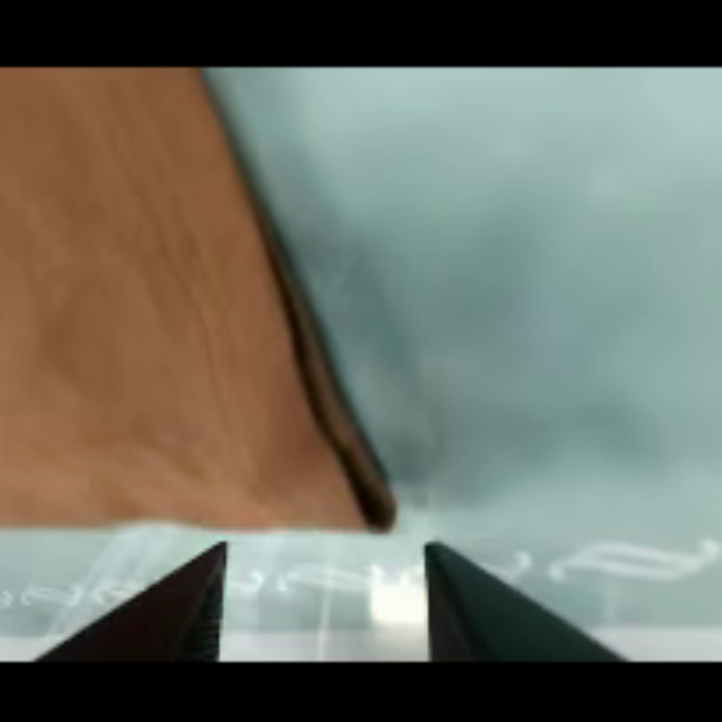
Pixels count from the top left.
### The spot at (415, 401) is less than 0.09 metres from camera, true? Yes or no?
no

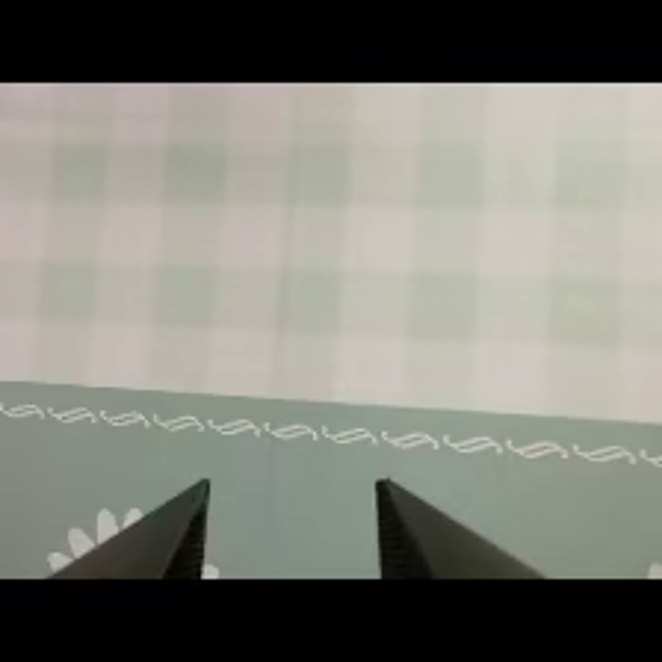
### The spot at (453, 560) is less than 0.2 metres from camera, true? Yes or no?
yes

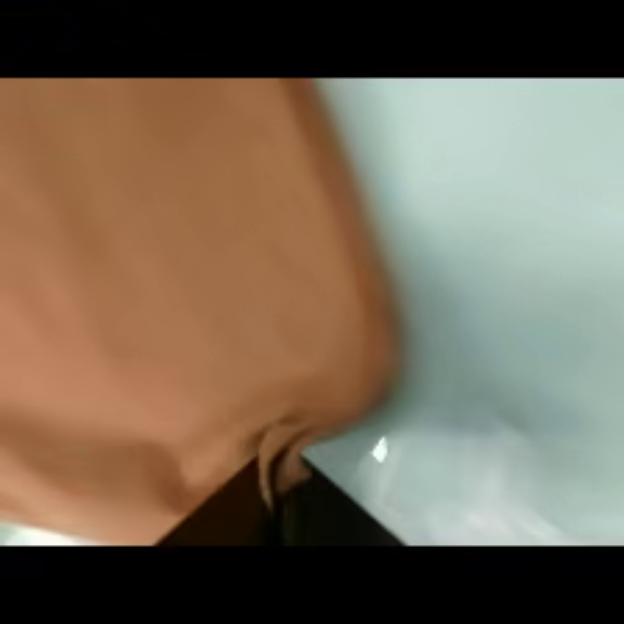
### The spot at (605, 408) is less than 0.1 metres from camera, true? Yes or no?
no

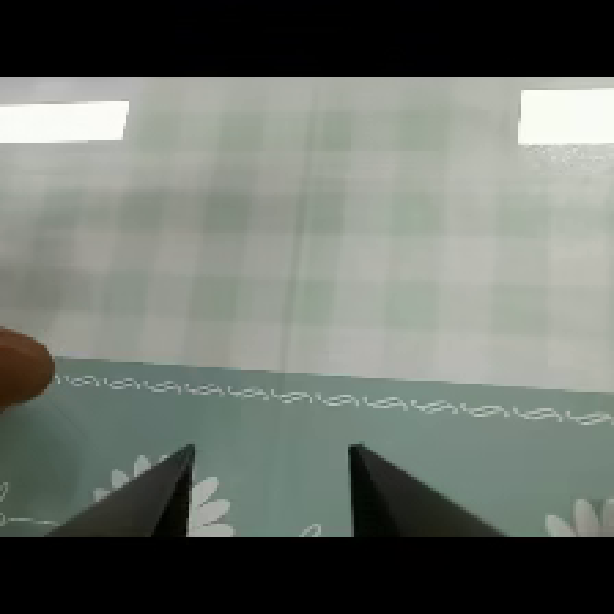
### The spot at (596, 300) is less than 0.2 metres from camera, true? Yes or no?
no

